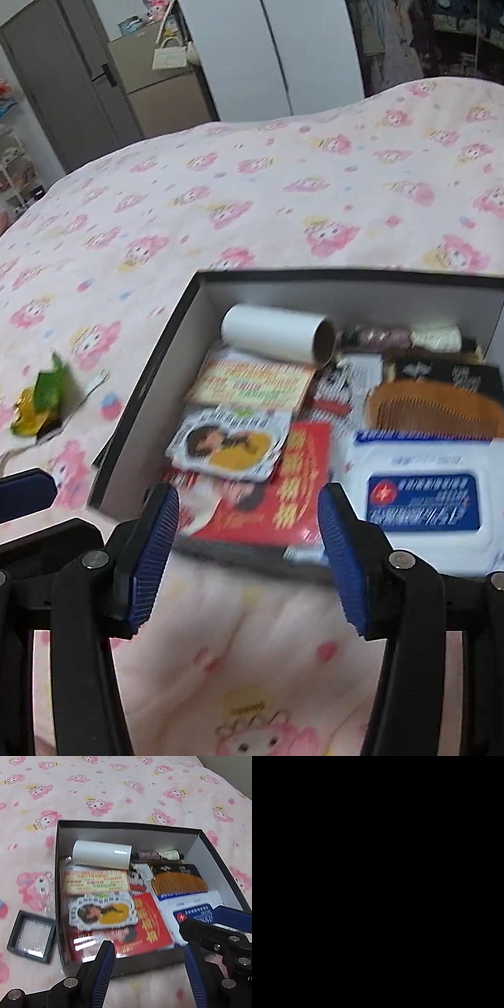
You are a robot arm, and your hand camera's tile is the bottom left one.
- farther object (the pink cartoon-print bedspread located at (22, 794) | the wooden comb located at (178, 885)): the pink cartoon-print bedspread
- the white roll located at (101, 853) grip opening: 4.4 centimeters
- more distant: the white roll located at (101, 853) or the small black square case located at (32, 937): the white roll
